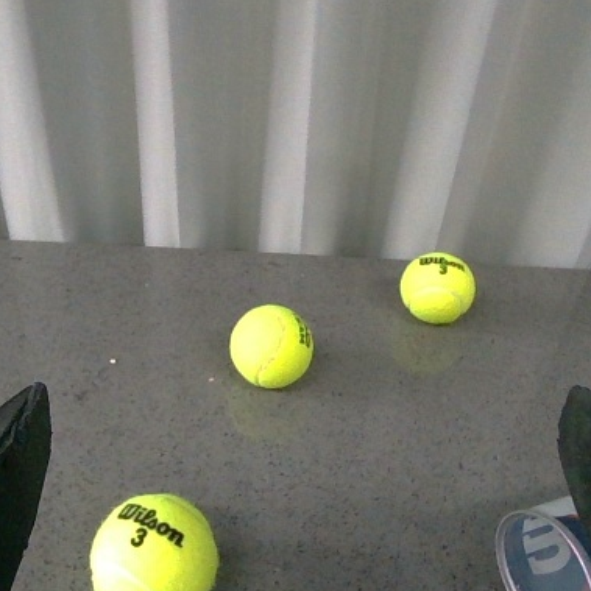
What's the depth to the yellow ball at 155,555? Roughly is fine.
31 cm or so.
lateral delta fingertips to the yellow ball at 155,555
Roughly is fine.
Probably 5 cm left.
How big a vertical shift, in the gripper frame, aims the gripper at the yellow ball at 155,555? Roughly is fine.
You need 21 cm down.
